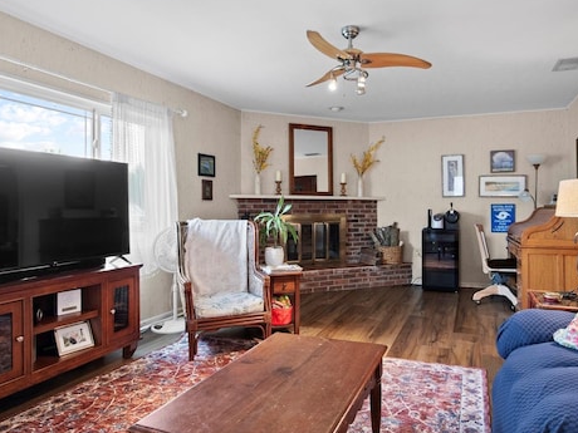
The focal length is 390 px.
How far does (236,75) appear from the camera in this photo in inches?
150

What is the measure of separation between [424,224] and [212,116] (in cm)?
322

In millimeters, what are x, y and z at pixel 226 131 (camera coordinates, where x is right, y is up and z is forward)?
(-765, 1079, 4942)

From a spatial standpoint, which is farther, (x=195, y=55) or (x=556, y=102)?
(x=556, y=102)

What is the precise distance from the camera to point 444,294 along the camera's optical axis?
4813 millimetres

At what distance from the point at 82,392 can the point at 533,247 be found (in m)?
3.65

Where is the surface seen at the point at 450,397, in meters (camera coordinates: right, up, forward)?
(0.96, -1.06, 2.23)

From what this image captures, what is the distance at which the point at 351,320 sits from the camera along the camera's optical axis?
3.82 m

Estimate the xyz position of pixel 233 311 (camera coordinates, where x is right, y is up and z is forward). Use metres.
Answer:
(-0.42, -0.73, 3.03)

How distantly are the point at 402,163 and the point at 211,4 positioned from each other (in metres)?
3.84

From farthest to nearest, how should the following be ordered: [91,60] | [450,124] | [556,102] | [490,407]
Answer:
[450,124] → [556,102] → [91,60] → [490,407]

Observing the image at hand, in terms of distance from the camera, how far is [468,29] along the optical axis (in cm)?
265

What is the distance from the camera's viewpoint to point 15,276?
248 cm

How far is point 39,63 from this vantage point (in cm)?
285

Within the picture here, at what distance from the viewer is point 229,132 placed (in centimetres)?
500

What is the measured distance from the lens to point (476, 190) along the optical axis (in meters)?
5.13

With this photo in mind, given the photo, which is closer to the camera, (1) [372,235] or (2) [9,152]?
(2) [9,152]

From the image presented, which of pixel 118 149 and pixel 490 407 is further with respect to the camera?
pixel 118 149

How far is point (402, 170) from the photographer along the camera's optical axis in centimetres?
558

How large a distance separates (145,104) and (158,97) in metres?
0.25

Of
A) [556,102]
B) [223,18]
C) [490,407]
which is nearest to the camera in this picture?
[490,407]

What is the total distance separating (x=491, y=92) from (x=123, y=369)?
4.38m

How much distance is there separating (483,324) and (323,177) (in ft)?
9.42
